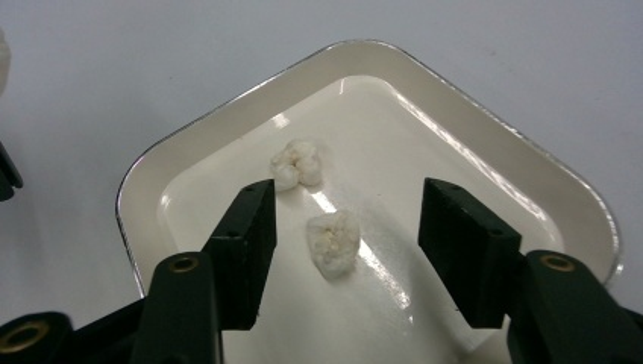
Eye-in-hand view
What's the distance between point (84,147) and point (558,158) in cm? around 24.1 cm
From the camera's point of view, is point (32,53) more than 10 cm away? yes
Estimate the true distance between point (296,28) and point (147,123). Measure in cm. around 11.0 cm
